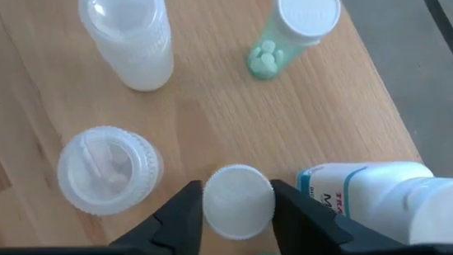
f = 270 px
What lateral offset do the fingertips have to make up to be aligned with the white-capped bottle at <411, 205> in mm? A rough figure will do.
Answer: 49 mm to the right
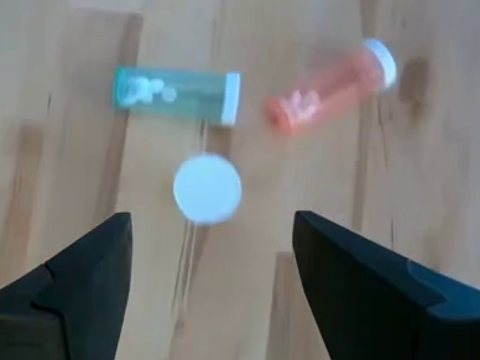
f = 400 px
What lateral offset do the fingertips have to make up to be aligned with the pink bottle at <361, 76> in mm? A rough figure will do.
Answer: 86 mm to the right
